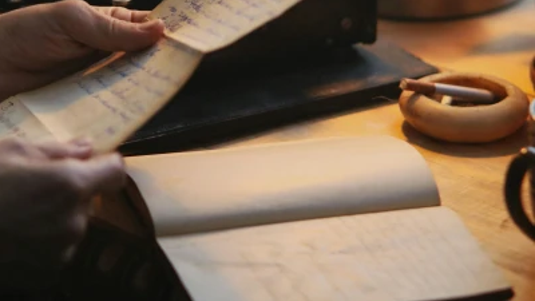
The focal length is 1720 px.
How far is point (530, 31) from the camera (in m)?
1.360
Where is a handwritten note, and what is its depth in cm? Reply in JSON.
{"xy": [189, 36], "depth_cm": 107.7}
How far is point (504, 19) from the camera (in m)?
1.389
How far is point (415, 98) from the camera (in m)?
1.171
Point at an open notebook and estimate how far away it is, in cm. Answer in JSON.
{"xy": [308, 229], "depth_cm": 102.6}
